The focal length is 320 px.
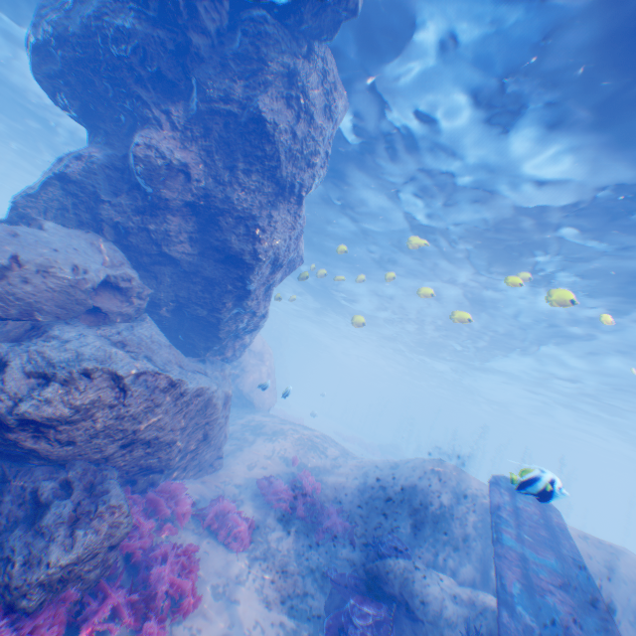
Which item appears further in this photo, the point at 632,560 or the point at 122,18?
the point at 632,560

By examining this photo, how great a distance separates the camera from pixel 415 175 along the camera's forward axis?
1186 centimetres

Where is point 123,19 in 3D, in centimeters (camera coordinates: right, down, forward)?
(-401, -617, 657)

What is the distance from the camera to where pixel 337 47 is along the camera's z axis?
28.3ft

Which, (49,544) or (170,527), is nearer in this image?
(49,544)

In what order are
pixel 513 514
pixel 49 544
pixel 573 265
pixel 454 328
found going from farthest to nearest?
pixel 454 328
pixel 573 265
pixel 513 514
pixel 49 544

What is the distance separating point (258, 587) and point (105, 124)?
11979 millimetres

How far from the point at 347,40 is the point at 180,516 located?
12.7 m

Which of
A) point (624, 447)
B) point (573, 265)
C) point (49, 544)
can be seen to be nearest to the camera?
point (49, 544)

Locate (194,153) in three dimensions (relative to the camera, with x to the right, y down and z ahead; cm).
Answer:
(-313, -416, 804)

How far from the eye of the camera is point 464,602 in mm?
7465

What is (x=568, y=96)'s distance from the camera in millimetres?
7578

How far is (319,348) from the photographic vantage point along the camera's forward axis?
75.5 meters

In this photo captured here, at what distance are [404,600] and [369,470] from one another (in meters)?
5.55

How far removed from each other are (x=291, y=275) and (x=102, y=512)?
25.8m

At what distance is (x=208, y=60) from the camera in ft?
24.0

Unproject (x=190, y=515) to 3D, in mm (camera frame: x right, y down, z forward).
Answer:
(-3341, 5161, 8320)

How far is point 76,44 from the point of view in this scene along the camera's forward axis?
6.93 m

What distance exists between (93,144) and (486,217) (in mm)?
13146

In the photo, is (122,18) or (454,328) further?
(454,328)

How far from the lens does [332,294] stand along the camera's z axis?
3038 centimetres

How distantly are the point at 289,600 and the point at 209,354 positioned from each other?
23.7 feet

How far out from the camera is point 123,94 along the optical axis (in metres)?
7.66
